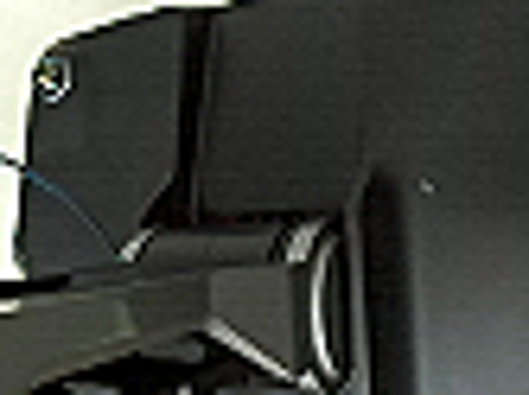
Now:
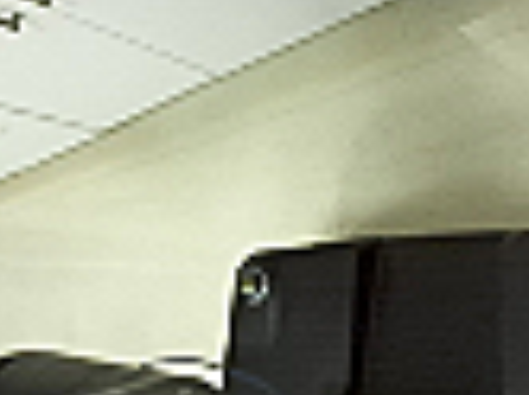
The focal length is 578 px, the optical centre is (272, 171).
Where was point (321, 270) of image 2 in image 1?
[138, 46]
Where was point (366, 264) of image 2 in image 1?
[197, 30]
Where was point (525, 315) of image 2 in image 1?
[393, 36]
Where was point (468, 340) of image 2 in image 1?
[323, 95]
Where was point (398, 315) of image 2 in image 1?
[237, 86]
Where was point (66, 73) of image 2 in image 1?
out of view
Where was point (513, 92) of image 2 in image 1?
out of view
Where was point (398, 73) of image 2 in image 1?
out of view
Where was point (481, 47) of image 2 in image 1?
out of view
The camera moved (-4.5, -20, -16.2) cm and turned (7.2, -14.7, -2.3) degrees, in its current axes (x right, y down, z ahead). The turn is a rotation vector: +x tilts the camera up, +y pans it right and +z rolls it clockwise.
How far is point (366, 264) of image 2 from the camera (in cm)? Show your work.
Match in image 1: (197, 30)
Lens distortion: small
Corrected for the turn = (197, 30) rotated by (-7.2, 14.7, 2.3) degrees = (350, 105)
Parallax in y = 105 - 264 = -159 px
Pixels from centre = 105 - 171 = -66 px
Depth = (focal length × move down - pixels from centre × move ahead) / parallax = (578 × (-20) - (-66) × (-16.2)) / (-159) = (-11560 - 1069.2) / (-159) = -12629.2 / (-159) = 79.4 cm
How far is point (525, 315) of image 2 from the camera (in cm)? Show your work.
Match in image 1: (393, 36)
Lens distortion: small
Corrected for the turn = (393, 36) rotated by (-7.2, 14.7, 2.3) degrees = (560, 111)
Parallax in y = 111 - 315 = -204 px
Pixels from centre = 111 - 171 = -60 px
Depth = (focal length × move down - pixels from centre × move ahead) / parallax = (578 × (-20) - (-60) × (-16.2)) / (-204) = (-11560 - 972) / (-204) = -12532 / (-204) = 61.4 cm
